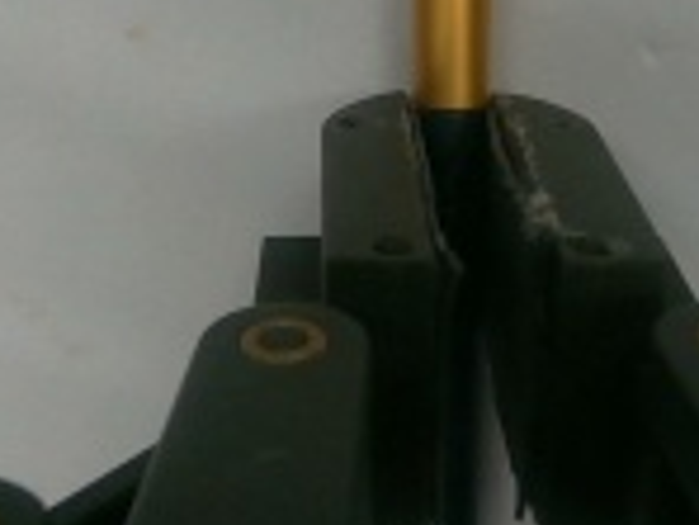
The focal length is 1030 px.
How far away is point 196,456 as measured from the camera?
61 millimetres

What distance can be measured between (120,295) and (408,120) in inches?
1.61

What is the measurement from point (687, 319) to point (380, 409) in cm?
2.4

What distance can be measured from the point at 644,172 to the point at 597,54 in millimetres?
13

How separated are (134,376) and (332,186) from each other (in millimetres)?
46

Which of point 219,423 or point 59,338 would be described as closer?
point 219,423

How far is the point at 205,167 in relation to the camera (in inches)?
4.31

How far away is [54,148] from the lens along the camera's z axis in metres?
0.111

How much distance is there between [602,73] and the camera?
103 mm

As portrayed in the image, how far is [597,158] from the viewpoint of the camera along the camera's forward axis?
0.283 feet

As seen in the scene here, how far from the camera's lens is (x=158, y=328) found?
0.116m

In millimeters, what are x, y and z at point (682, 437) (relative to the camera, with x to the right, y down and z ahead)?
(22, 11, 67)

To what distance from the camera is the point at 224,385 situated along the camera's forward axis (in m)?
0.067

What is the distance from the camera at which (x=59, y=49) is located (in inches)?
4.23

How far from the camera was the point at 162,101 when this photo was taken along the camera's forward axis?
0.108 metres

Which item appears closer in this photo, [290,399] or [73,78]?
[290,399]

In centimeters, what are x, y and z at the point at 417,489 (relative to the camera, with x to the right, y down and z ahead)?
(0.5, 1.7, 7.9)

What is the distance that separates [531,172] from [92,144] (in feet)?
0.165

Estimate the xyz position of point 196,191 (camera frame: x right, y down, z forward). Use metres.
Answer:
(-0.016, -0.008, 0.110)

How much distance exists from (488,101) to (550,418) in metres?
0.034
